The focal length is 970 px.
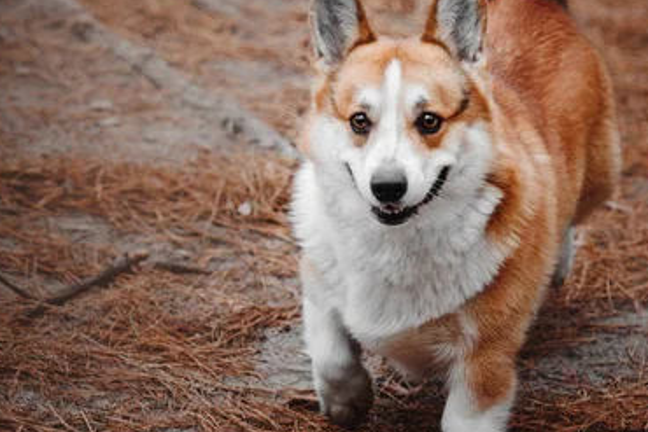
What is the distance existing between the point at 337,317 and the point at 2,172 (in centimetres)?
180

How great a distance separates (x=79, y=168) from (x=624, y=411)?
2381 millimetres

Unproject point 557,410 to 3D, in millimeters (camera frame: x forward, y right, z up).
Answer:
(3035, 735, -612)

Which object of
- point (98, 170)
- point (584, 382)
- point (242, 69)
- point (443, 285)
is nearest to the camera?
point (443, 285)

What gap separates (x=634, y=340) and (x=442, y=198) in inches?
47.8

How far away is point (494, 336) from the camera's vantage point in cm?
275

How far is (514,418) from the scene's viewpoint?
3012 mm

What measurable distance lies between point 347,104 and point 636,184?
8.01ft

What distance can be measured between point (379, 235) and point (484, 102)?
482 mm

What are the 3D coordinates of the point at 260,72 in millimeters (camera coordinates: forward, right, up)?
(5312, -347, 782)

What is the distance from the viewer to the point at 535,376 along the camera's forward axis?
3.25 meters

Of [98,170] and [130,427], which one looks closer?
[130,427]

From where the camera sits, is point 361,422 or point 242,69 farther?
point 242,69

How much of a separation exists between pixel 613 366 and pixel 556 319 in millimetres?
338

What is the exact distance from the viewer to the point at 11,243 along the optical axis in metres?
3.61

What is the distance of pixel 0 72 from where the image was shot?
4750mm

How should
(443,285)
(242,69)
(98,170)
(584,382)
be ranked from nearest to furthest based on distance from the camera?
(443,285) → (584,382) → (98,170) → (242,69)

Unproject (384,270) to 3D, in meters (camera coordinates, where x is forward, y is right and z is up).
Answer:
(2.72, 0.17, -0.15)

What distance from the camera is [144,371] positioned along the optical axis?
3.06 m

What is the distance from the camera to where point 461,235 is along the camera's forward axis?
2.66 m

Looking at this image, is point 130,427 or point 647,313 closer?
point 130,427

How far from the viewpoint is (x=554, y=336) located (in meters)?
3.46

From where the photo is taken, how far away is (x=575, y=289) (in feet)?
12.3
